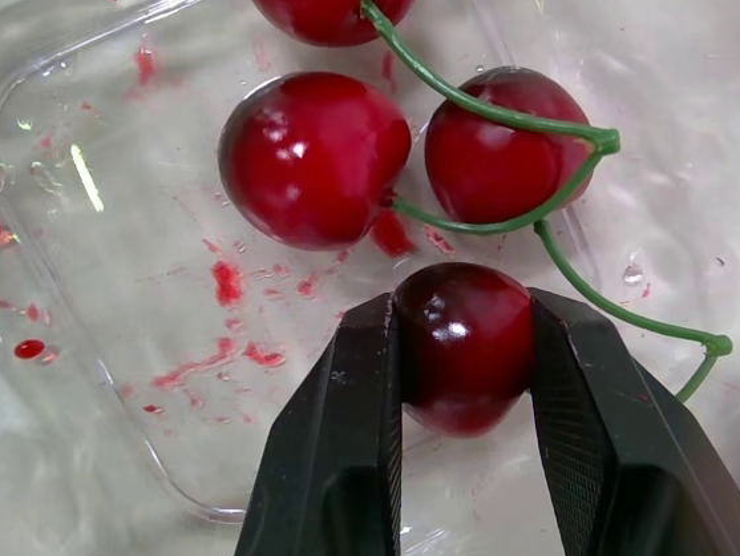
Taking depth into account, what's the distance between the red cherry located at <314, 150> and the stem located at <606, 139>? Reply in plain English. Looks like 47 mm.
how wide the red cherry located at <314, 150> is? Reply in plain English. That'd be about 30 mm.
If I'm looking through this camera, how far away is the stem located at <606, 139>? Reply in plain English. Around 83 mm.
